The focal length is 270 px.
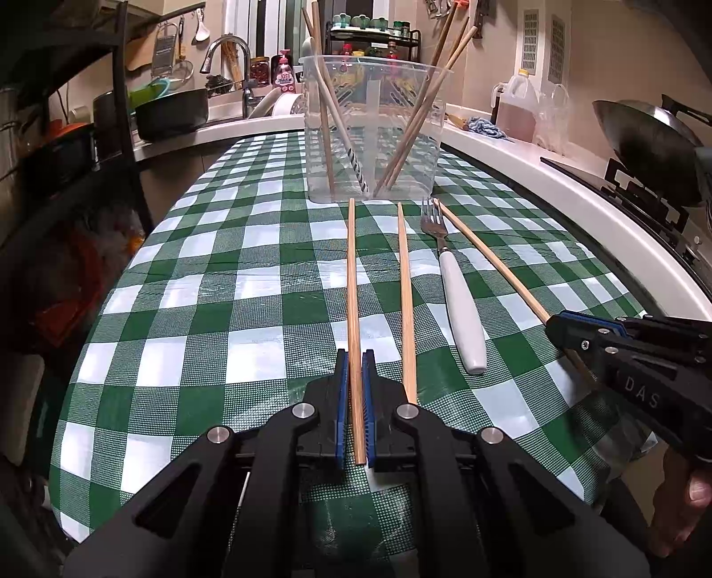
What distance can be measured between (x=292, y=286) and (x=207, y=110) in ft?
2.372

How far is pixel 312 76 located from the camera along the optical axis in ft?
0.622

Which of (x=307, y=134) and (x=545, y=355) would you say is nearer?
(x=545, y=355)

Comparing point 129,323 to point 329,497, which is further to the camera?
point 129,323

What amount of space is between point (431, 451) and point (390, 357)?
0.074 m

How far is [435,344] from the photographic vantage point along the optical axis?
13.9 cm

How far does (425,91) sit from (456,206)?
13.2cm

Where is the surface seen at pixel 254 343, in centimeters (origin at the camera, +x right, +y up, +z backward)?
(-5.5, -2.9, -13.7)

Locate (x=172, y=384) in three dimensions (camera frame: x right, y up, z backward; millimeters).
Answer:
(-95, -49, -111)

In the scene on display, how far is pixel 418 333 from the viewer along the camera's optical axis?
145mm

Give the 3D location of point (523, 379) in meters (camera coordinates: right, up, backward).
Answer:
(0.090, -0.049, -0.123)

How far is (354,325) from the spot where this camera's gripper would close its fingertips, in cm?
2.2

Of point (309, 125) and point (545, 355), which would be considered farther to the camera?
point (309, 125)

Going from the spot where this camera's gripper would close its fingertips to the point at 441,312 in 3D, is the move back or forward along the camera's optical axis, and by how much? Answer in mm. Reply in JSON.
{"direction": "forward", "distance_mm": 26}

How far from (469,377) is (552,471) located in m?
0.068

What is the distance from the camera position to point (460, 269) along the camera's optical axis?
0.180 metres

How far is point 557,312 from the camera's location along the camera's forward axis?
6.37 inches

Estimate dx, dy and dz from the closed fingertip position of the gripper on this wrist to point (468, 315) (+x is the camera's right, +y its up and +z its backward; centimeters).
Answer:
(6.3, 2.0, -1.5)

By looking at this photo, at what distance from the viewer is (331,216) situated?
24.6cm

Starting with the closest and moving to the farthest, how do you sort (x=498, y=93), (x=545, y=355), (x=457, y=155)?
(x=545, y=355) → (x=457, y=155) → (x=498, y=93)

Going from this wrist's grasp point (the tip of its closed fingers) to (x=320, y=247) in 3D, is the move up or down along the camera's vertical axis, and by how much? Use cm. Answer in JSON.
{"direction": "up", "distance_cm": 6.7}

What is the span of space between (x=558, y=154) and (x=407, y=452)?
0.977 m

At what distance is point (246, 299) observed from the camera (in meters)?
0.162

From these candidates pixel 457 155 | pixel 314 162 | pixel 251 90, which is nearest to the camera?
pixel 314 162

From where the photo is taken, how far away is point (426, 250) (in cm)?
20.7

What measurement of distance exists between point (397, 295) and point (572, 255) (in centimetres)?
21.8

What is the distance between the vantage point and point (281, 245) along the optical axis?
0.680ft
